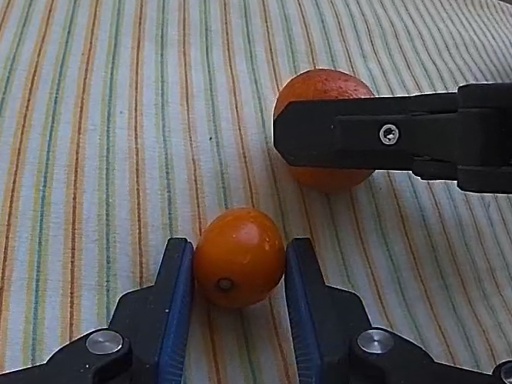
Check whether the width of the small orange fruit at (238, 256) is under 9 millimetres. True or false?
False

